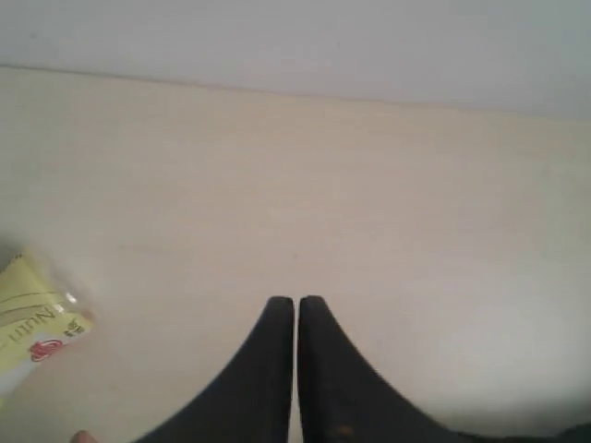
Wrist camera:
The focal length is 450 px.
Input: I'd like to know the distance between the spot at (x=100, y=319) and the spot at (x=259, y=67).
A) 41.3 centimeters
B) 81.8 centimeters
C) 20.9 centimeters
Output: C
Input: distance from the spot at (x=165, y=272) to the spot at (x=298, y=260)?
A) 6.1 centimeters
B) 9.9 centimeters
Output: B
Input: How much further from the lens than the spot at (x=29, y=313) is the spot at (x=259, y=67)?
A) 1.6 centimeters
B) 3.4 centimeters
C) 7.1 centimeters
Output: C
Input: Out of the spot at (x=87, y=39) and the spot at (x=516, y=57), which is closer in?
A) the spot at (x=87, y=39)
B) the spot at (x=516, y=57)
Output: A
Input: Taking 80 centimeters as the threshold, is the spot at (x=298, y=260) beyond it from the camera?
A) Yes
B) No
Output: B
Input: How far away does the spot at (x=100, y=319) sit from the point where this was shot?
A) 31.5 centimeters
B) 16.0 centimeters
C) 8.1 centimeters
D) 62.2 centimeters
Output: A
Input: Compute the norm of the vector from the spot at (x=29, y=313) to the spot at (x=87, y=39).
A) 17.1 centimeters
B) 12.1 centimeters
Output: A
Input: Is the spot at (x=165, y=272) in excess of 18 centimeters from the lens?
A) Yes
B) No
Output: A
